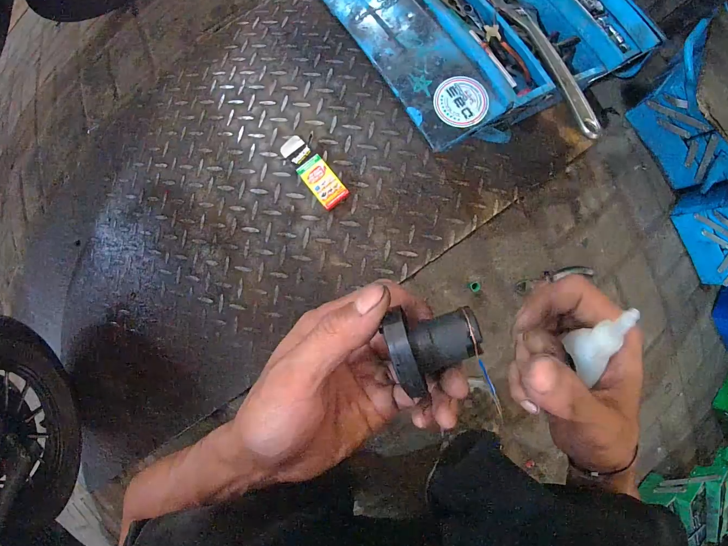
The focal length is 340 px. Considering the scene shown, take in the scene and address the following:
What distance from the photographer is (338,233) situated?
49.8cm

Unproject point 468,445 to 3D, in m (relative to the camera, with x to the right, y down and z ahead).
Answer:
(0.155, 0.267, 0.450)

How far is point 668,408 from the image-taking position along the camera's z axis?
0.491 m

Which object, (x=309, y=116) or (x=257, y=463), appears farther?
(x=309, y=116)

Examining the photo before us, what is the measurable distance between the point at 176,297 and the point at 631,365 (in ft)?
1.950

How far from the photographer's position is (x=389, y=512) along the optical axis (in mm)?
476

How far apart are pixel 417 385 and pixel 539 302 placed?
0.073 metres

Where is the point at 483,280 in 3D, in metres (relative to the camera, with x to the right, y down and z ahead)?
(0.183, 0.011, 0.494)

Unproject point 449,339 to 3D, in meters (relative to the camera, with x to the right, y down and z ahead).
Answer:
(0.039, 0.031, 0.148)

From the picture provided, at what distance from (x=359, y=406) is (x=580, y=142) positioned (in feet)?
1.910

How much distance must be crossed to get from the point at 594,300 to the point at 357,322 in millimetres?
125

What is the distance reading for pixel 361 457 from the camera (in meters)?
0.508

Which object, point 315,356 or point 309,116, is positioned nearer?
point 315,356

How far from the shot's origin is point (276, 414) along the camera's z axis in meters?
0.150

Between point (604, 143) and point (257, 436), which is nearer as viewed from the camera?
point (257, 436)

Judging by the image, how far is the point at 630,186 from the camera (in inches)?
19.05

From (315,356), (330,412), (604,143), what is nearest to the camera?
(315,356)

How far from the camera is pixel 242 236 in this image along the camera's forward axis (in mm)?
504

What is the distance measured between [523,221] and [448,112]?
25.6 centimetres

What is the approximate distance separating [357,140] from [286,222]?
167 millimetres

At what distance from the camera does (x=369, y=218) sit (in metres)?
0.496

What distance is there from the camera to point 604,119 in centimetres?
48.3

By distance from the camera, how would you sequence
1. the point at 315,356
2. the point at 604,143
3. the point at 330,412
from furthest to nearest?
the point at 604,143 > the point at 330,412 > the point at 315,356
